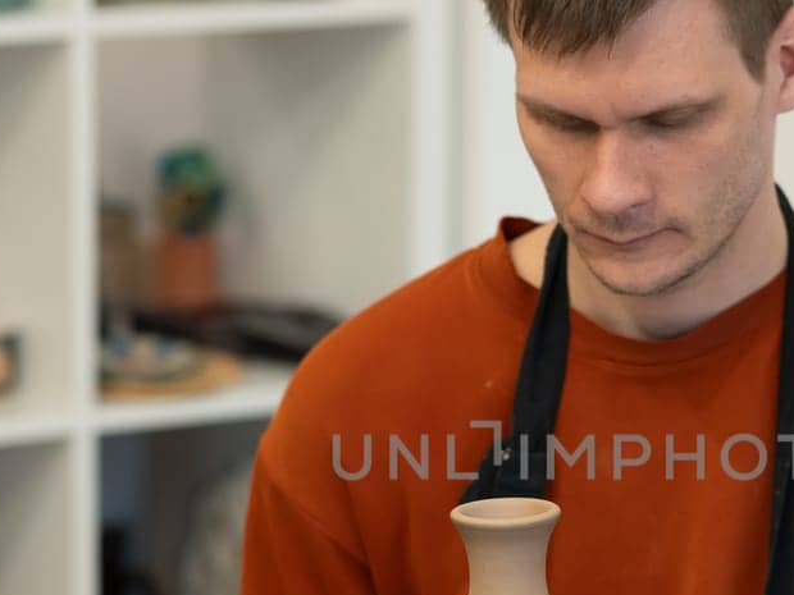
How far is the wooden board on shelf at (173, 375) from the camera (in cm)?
278.7
